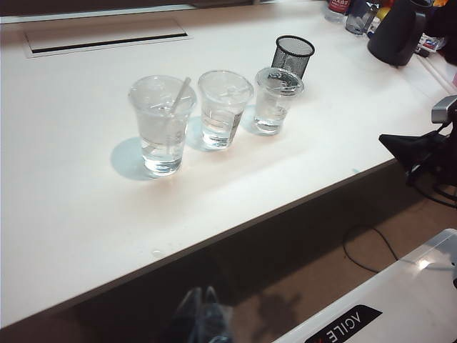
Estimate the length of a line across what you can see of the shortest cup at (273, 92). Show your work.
Actual span ≈ 12.5 cm
Edge pixels: (255, 125), (287, 70)
Span in pixels = sqrt((287 - 255)^2 + (125 - 70)^2) = 64 px
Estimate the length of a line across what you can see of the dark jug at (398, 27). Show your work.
Actual span ≈ 11.5 cm
Edge pixels: (383, 20), (419, 38)
Span in pixels = sqrt((419 - 383)^2 + (38 - 20)^2) = 40 px
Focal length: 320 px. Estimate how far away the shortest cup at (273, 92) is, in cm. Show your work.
Distance from the camera = focal length * actual span / span in pixels = 320 * 12.5 / 64 = 62.5 cm
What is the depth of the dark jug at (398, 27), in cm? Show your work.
Distance from the camera = focal length * actual span / span in pixels = 320 * 11.5 / 40 = 92.0 cm
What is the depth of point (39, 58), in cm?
71.1
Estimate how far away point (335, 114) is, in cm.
78.3
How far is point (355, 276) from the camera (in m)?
1.261
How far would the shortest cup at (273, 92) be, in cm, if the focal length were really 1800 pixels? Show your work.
Distance from the camera = focal length * actual span / span in pixels = 1800 * 12.5 / 64 = 351.6 cm
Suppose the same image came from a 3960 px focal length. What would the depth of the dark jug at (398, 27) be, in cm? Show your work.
Distance from the camera = focal length * actual span / span in pixels = 3960 * 11.5 / 40 = 1138.5 cm
